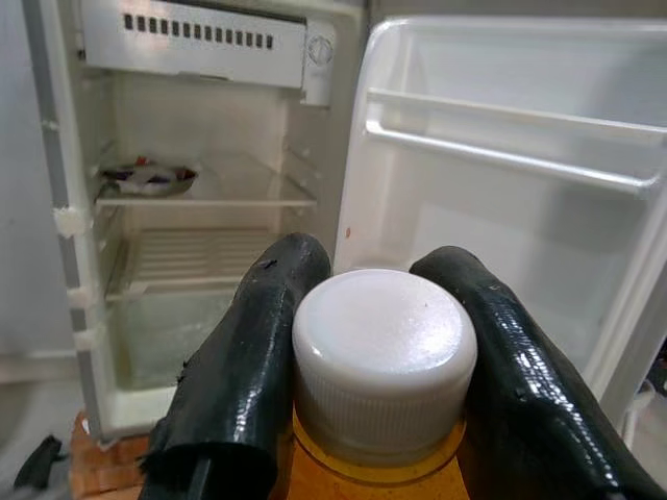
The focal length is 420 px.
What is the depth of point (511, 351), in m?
0.06
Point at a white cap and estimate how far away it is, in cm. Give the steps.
Pixel: (386, 344)
Endpoints: (384, 270), (384, 465)
Span in the image = 465 - 270 = 195 px
Actual span ≈ 3.1 cm
Depth = focal length · actual span / span in the image = 420 · 3.1 / 195 = 6.7 cm
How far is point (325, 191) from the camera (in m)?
0.73
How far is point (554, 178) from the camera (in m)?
0.44
